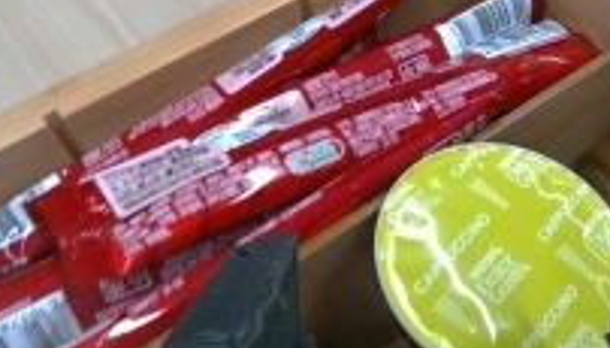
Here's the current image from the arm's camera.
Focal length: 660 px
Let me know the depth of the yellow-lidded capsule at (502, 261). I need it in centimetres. Estimated at 12.1 centimetres.
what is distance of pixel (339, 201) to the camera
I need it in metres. Depth: 0.134 metres.
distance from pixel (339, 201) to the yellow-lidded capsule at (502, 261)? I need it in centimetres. About 3.5 centimetres, straight-line.
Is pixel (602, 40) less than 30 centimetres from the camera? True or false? true
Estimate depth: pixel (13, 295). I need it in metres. Approximately 0.136 metres.
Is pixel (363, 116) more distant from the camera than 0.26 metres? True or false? false
